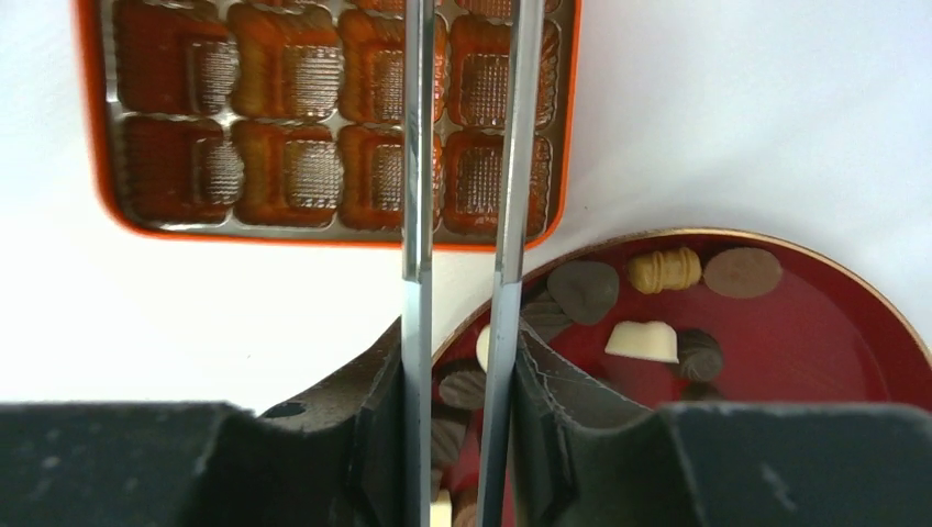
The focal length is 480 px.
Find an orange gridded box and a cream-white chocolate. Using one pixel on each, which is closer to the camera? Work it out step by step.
Orange gridded box: pixel (244, 88), depth: about 19.3 cm
Cream-white chocolate: pixel (639, 340), depth: about 23.6 cm
Compare the depths: 19.3 < 23.6
Closer: orange gridded box
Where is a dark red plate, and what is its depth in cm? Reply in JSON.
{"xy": [820, 343], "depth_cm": 25.6}
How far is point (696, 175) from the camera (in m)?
0.242
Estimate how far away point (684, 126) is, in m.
0.237
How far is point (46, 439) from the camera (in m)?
0.033
